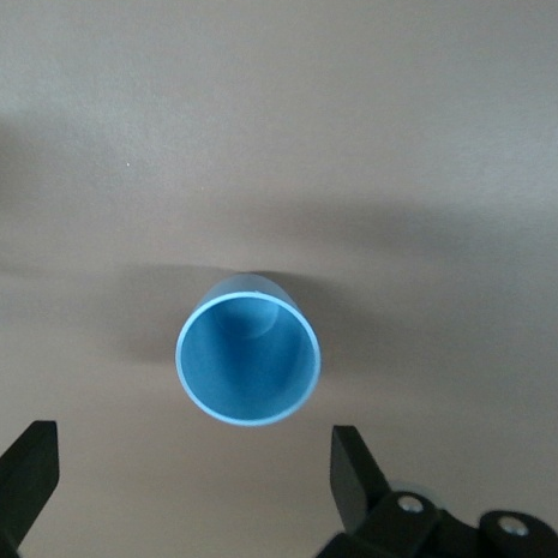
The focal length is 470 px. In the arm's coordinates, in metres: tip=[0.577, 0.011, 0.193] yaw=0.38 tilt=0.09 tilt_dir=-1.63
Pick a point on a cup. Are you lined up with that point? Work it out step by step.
Cup: at (249, 347)
Where the gripper would land: (221, 312)
Error right in the picture ~ 0.021 m
Error up in the picture ~ -0.026 m
Picture right, in the arm's axes = (cos(yaw), sin(yaw)) = (cos(0.38), sin(0.38)) = (0.929, 0.371)
Picture up, in the arm's axes = (-sin(yaw), cos(yaw)) = (-0.371, 0.929)
Move = error right * picture right + error up * picture up = 0.021 * (0.929, 0.371) + (-0.026) * (-0.371, 0.929) = (0.029, -0.016) m
New position = tip + move = (0.577, 0.011) + (0.029, -0.016) = (0.606, -0.005) m
Length of the move = sqrt(0.029**2 + (-0.016)**2) = 0.033 m
Lined up (within 0.02 m)? 0.033 >= 0.02, so no
